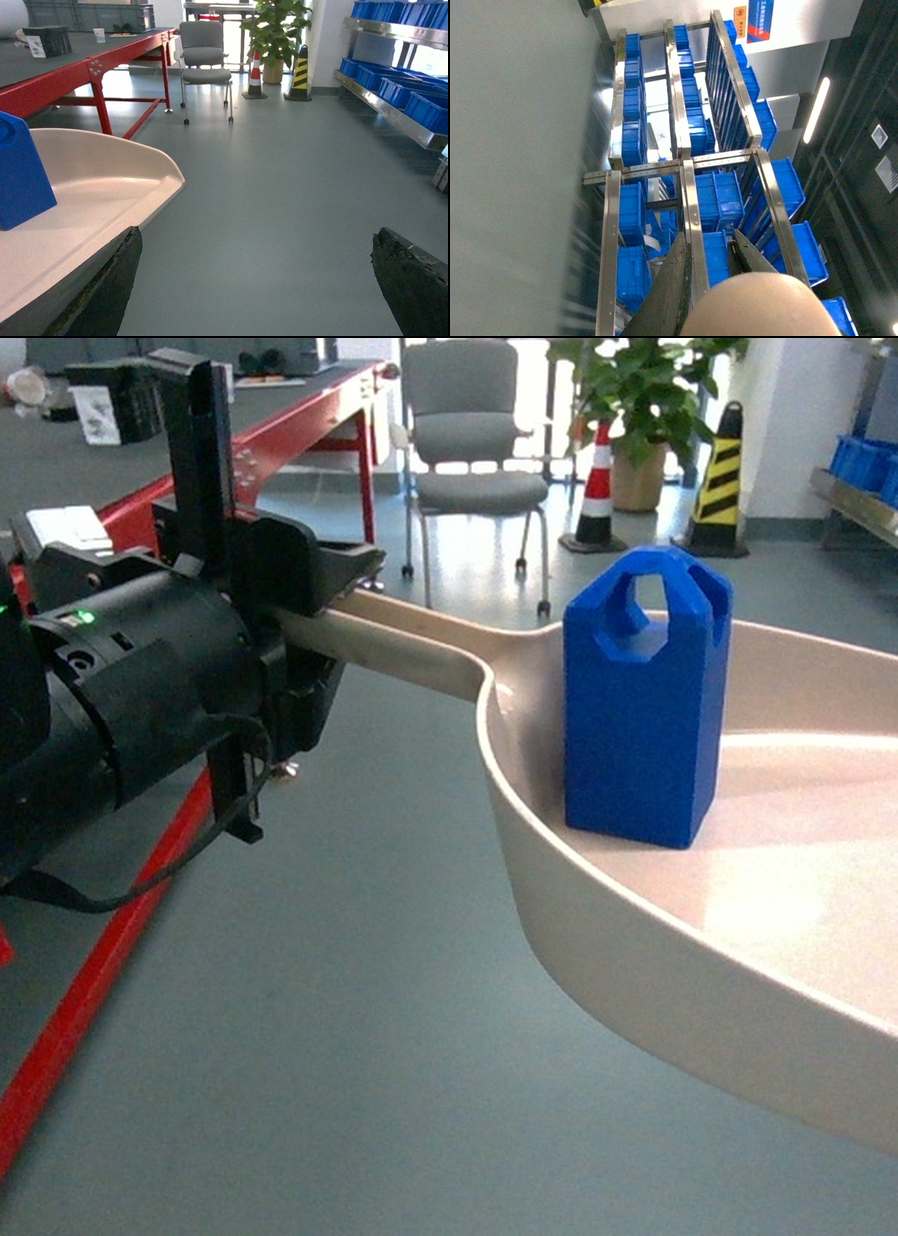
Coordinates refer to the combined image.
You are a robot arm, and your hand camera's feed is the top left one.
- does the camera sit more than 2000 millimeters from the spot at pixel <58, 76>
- No
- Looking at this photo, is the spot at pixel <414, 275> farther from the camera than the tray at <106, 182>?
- No
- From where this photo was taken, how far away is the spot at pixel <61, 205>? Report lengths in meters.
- 0.261 meters
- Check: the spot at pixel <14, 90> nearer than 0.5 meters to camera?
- No
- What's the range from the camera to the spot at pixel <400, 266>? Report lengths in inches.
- 3.3 inches
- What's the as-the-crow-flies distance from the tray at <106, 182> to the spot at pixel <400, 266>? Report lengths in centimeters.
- 27.3 centimeters
